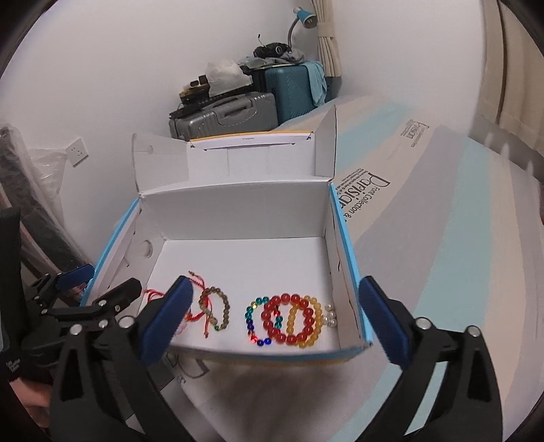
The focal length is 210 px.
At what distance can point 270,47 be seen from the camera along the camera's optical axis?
0.763m

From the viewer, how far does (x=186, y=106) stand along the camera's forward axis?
680 mm

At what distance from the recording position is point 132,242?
0.290 m

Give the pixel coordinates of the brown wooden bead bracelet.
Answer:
[218, 311]

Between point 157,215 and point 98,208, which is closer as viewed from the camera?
point 157,215

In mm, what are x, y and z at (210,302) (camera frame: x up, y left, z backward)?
(-123, 102, -291)

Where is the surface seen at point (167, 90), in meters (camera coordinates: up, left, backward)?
(0.572, 0.481, -0.692)

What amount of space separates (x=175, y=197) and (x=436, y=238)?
50.1cm

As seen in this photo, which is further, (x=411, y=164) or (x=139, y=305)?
(x=411, y=164)

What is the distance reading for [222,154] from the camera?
0.510m

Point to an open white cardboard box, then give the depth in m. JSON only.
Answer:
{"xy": [238, 207], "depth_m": 0.333}

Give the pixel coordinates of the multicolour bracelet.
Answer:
(255, 323)

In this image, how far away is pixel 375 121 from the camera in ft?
2.520

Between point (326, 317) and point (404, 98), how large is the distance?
113.8cm

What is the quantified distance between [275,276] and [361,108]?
915 millimetres

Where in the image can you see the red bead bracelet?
(289, 320)

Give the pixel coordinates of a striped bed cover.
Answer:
(459, 221)

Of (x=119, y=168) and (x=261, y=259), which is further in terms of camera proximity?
(x=119, y=168)

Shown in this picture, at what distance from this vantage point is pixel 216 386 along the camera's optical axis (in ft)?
0.675

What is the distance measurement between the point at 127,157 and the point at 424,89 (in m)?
1.449

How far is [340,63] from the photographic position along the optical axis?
890 millimetres

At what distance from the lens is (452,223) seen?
36.1 cm
